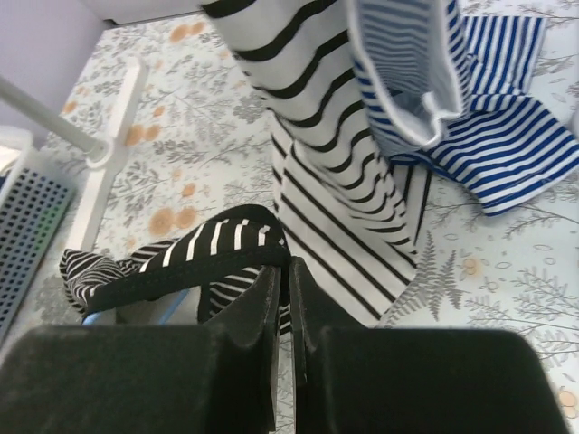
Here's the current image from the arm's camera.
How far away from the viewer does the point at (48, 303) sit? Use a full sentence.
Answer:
The range from the camera to the point at (48, 303) is 49.3 centimeters.
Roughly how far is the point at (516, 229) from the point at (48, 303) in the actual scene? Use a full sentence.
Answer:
distance from the point at (516, 229) to the point at (48, 303) is roughly 57.3 centimeters
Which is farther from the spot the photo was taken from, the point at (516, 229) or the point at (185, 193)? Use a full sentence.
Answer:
Between the point at (185, 193) and the point at (516, 229), the one that lies farther from the camera is the point at (185, 193).
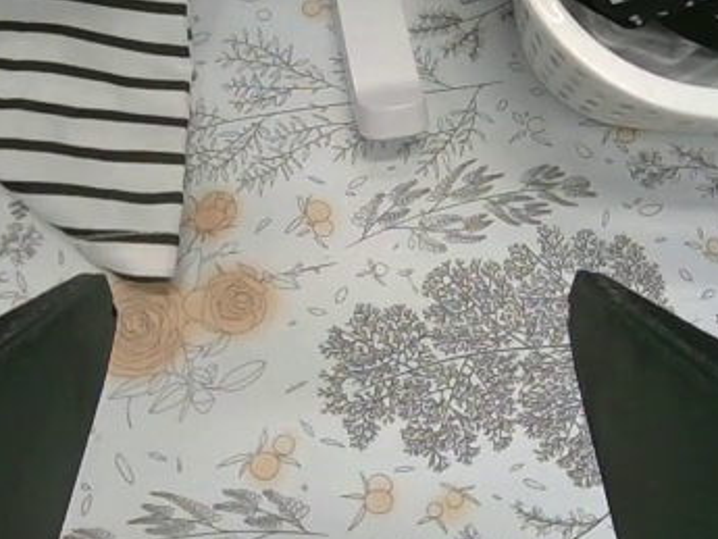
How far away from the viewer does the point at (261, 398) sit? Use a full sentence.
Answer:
The range from the camera to the point at (261, 398) is 33.9 centimeters.
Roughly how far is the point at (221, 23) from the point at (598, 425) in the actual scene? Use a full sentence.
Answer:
distance from the point at (221, 23) to the point at (598, 425) is roughly 28.8 centimeters
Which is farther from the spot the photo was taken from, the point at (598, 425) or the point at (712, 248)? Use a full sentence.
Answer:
Between the point at (712, 248) and the point at (598, 425), the one that lies farther from the camera is the point at (712, 248).
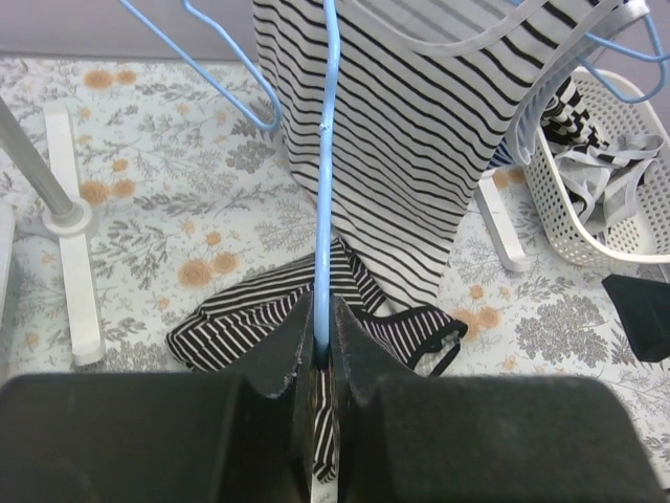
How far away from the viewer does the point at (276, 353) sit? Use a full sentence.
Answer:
The range from the camera to the point at (276, 353) is 9.0 centimeters.
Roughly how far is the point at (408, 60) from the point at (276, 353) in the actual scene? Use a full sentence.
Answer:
distance from the point at (408, 60) to the point at (276, 353) is roughly 35.6 centimeters
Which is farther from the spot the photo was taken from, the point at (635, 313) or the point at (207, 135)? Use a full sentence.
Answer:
Between the point at (207, 135) and the point at (635, 313), the one that lies farther from the camera is the point at (207, 135).
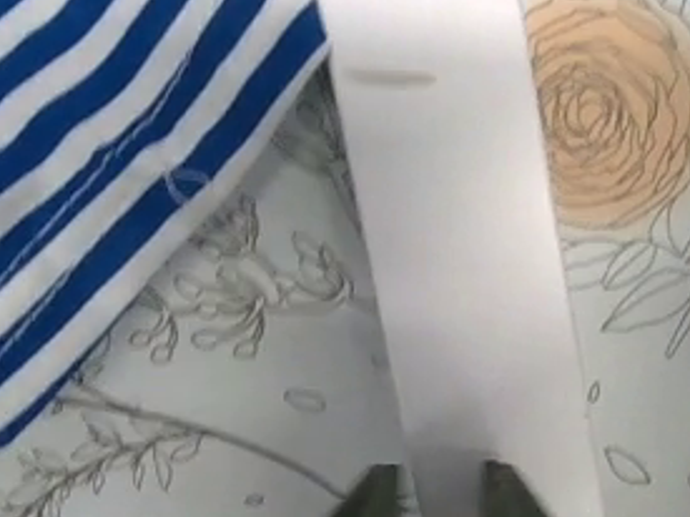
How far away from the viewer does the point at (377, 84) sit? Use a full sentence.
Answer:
The range from the camera to the point at (377, 84) is 15.1 centimeters.
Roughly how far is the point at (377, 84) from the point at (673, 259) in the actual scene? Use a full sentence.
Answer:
distance from the point at (377, 84) to the point at (673, 259) is roughly 5.9 centimeters
